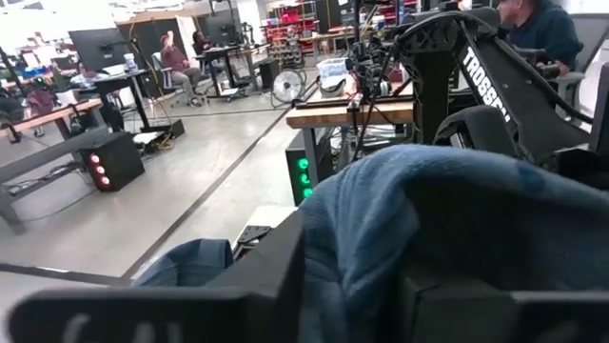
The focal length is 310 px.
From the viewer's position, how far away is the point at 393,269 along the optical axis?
0.07m

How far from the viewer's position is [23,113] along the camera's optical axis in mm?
2697

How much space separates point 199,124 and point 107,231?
9.176 ft

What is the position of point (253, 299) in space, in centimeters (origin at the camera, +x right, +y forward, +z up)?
(-0.6, 3.7, -1.5)

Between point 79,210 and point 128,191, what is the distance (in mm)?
439

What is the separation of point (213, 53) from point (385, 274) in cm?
579.2

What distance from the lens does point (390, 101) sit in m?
1.54

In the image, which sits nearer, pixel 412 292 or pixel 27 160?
pixel 412 292

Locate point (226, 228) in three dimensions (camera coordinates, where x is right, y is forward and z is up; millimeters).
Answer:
(-595, 2308, -404)

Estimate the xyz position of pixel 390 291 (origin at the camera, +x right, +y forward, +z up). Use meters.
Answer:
(0.020, 0.074, -0.028)

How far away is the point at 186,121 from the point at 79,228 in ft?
9.51

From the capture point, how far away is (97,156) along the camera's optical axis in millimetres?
2978

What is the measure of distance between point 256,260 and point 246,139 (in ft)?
13.34

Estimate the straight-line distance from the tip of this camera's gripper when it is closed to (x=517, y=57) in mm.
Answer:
310

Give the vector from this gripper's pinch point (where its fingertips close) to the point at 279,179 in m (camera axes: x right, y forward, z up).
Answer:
(-0.267, 2.807, -0.032)

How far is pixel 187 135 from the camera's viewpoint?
4478mm

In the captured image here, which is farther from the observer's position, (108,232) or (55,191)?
(55,191)

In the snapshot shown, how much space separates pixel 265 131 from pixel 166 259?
3962 mm

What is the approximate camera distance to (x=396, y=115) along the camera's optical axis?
57.87 inches

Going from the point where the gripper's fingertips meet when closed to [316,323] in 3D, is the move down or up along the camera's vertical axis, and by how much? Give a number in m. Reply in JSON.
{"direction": "down", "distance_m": 0.022}

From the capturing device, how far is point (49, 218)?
2.79 m

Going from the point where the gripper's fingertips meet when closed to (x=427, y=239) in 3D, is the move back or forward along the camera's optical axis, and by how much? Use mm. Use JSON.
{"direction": "back", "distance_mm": 27}

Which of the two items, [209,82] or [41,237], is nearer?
[41,237]

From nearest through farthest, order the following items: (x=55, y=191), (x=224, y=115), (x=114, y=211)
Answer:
(x=114, y=211), (x=55, y=191), (x=224, y=115)

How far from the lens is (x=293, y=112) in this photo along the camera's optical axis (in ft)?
5.59

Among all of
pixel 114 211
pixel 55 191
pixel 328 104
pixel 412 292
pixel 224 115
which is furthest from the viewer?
pixel 224 115

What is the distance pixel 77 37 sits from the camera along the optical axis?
3.24 meters
